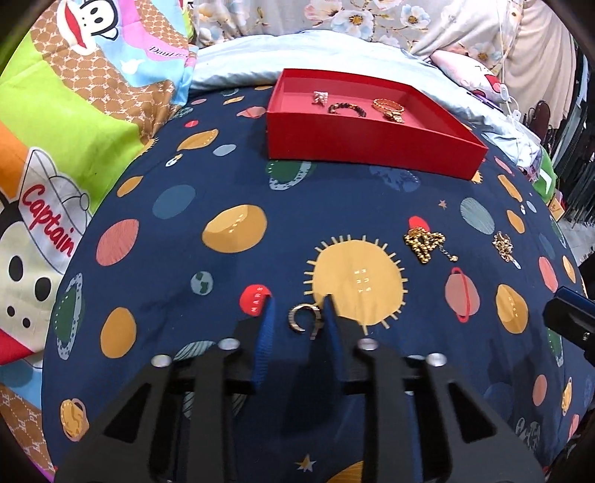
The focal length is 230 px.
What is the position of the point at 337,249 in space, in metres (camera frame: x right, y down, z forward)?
(0.027, 0.006, 0.152)

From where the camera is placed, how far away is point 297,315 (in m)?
0.124

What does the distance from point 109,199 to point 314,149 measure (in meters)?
0.219

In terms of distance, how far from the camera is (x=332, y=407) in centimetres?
9.3

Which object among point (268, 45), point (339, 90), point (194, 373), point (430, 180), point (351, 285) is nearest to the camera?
point (194, 373)

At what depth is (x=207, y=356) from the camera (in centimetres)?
6.9

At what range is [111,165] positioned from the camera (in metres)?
0.194

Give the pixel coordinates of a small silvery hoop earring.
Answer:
(304, 321)

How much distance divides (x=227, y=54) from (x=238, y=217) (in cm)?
66.1

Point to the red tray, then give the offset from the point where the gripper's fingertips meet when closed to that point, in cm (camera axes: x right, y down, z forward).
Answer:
[371,143], offset (6.8, -12.4, 5.9)

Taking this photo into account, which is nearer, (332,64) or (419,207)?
(419,207)

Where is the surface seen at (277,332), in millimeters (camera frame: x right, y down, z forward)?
(-11, 50, 118)

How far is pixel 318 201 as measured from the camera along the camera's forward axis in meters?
0.177

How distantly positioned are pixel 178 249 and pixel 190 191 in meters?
0.061

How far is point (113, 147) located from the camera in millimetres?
191

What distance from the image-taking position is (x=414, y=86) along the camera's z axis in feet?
1.254

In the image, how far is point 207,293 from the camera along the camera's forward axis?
0.420 feet

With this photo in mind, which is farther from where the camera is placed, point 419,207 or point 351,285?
point 419,207

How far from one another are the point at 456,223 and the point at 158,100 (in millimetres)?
443
